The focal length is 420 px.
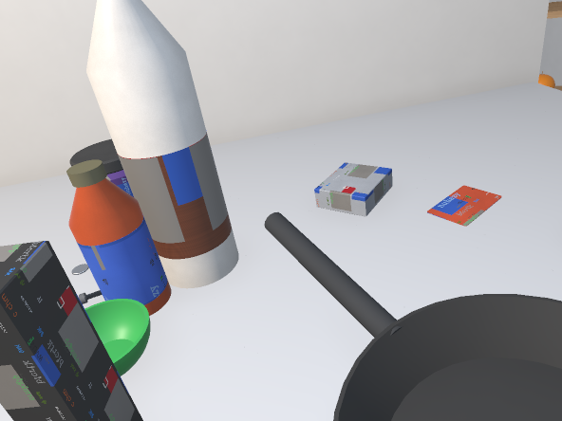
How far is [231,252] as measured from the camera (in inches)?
18.76

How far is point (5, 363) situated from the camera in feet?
0.732

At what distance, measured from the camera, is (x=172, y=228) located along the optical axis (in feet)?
1.402

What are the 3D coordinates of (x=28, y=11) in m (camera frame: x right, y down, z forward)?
(-0.409, -0.324, 0.703)

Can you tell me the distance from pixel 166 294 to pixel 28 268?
0.236m

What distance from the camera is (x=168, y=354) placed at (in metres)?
0.389

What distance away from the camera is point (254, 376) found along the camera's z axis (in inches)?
13.80

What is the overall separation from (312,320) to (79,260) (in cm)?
33.3

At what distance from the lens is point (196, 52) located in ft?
2.514

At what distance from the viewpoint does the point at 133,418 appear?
1.007 feet

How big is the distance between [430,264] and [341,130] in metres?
0.437

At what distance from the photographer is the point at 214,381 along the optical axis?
0.354m

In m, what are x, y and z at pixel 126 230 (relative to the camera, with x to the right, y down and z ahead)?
(-0.141, 0.019, 0.395)

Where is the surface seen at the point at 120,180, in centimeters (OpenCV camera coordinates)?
(-17.3, -3.2, 46.4)

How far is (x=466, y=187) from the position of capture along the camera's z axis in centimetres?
55.1
